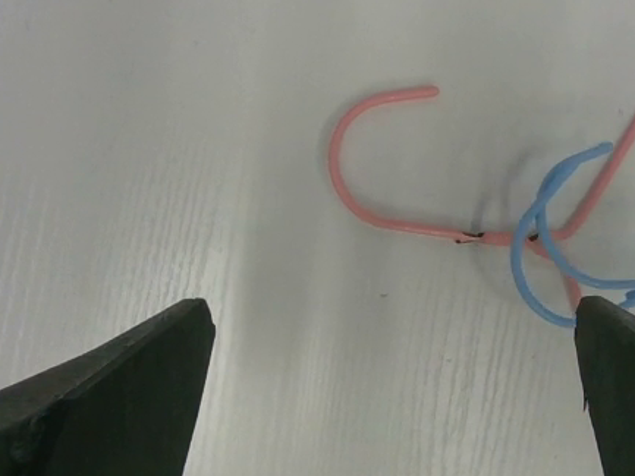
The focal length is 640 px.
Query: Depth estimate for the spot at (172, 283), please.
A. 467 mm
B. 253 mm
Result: B.
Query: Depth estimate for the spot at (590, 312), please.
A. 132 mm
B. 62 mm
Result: A.
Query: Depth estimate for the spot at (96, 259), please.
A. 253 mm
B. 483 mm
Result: A.
